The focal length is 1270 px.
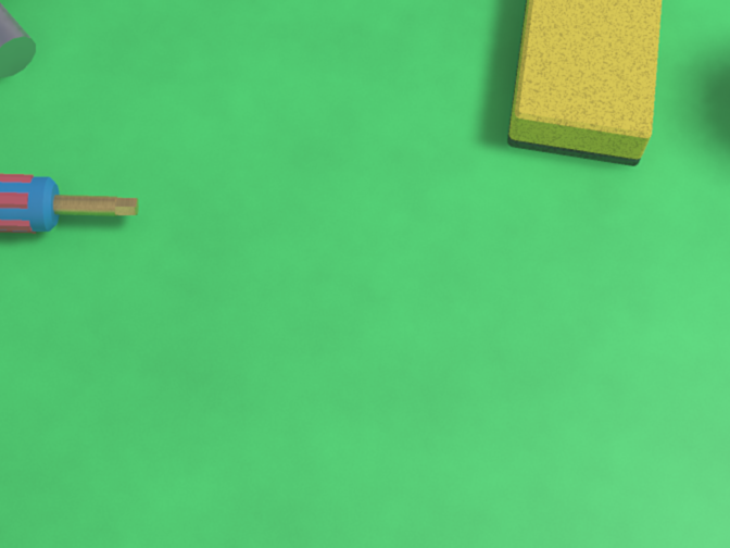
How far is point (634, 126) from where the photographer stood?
0.62 meters

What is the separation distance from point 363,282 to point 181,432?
0.369ft

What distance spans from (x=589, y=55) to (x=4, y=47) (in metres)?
0.29

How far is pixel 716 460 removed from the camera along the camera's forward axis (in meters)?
0.58

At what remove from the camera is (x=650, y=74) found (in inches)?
25.01

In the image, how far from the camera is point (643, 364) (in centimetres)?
59.8

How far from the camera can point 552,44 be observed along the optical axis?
641 mm

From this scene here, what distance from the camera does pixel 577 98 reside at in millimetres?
627

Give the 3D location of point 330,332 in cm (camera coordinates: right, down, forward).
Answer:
(-1.6, 2.7, 60.0)

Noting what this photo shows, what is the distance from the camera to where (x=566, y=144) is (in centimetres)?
63.7

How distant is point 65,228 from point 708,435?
32.1 centimetres

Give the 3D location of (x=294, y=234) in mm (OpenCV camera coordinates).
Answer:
(-34, -19, 622)

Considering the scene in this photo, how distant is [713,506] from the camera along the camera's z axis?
57.0 centimetres

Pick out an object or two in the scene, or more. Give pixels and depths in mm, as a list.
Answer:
- screwdriver [20, 203]: 594 mm

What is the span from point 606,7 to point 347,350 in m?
0.23
